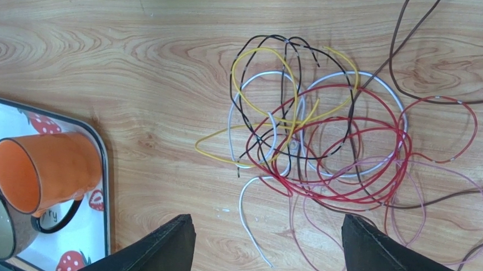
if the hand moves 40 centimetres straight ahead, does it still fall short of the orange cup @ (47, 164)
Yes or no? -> No.
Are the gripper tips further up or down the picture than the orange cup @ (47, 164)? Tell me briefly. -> In the picture, the gripper tips appear further down.
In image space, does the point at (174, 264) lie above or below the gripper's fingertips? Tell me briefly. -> The point at (174, 264) appears below the gripper's fingertips in the image.
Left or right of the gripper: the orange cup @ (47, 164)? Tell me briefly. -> Confirmed: left.
